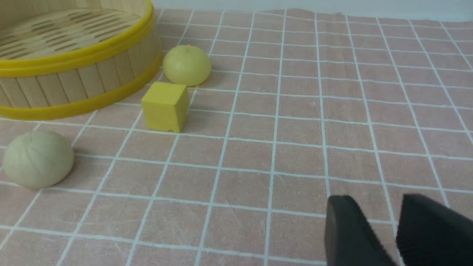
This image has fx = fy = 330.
Find the true width of the yellow cube.

approx. 45 millimeters

please estimate depth for the yellow cube

approx. 314 millimeters

What's the z-distance of the steamer basket from the camera?

approx. 322 millimeters

What is the Euclidean distance between the yellow cube at pixel (164, 101) and the steamer basket at pixel (74, 64)?

approx. 95 millimeters

